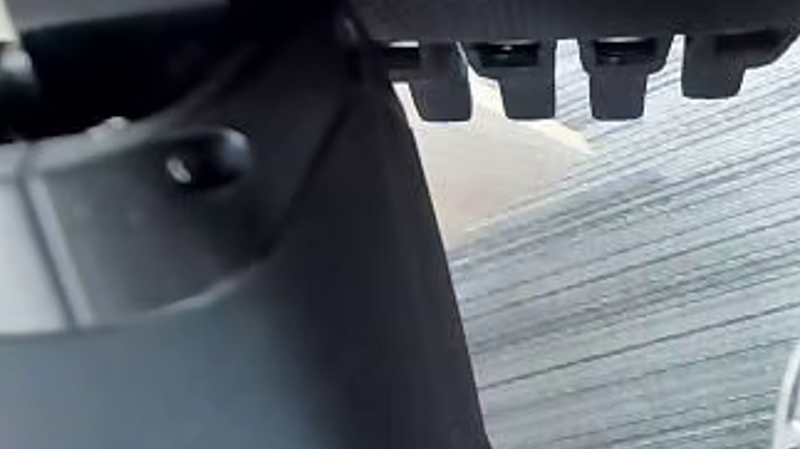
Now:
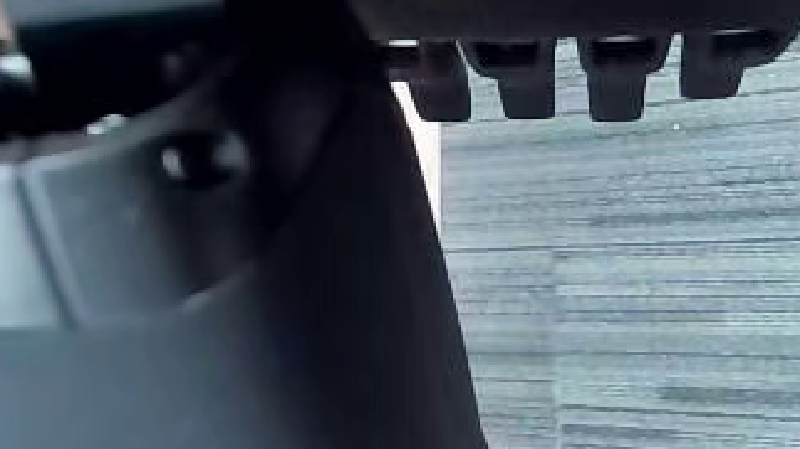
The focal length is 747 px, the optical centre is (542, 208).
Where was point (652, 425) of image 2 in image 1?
out of view
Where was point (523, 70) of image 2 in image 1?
on the gripper
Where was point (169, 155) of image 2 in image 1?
on the gripper
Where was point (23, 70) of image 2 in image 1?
on the gripper
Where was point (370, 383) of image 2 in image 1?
on the gripper
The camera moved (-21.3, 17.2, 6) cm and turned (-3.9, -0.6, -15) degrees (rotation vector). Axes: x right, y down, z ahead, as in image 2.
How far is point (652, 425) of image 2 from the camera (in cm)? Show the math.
Match in image 1: out of view, so can't triangulate
Depth ≈ 60.9 cm
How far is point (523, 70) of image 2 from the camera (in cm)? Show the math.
Match in image 1: it moves with the camera, so can't triangulate
Depth ≈ 10.4 cm
